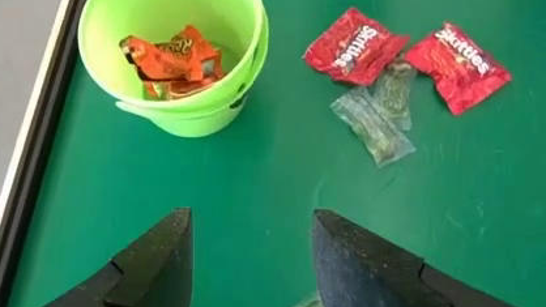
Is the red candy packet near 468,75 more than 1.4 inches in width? Yes.
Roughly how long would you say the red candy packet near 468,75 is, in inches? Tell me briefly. About 3.0 inches.
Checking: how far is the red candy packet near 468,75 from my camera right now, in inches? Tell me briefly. About 15.3 inches.
